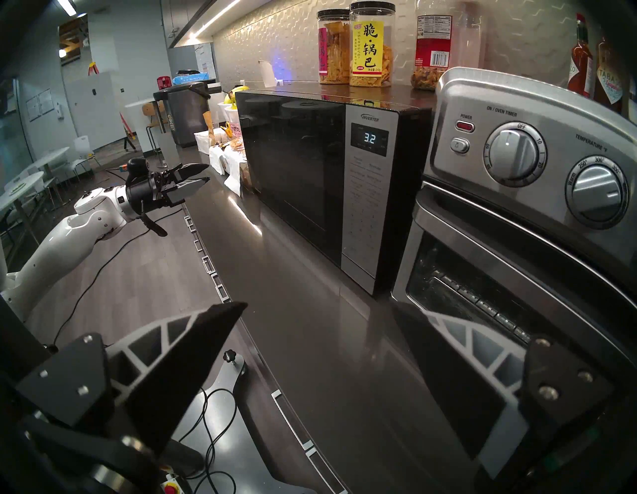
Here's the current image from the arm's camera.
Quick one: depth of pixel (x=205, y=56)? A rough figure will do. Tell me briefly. Its depth is about 186 centimeters.
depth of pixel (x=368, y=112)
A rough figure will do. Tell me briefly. I'd say 27 centimeters.
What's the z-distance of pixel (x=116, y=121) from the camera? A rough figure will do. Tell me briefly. It's roughly 412 centimeters from the lens.
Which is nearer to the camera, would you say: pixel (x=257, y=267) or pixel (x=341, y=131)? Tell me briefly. Closer: pixel (x=341, y=131)
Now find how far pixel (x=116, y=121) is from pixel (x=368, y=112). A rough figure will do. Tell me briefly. Around 603 centimeters, point to point.
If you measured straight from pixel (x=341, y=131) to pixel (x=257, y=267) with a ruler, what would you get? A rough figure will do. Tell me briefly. About 31 centimeters.
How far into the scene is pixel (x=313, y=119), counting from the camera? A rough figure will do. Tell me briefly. Somewhere near 36 centimeters.
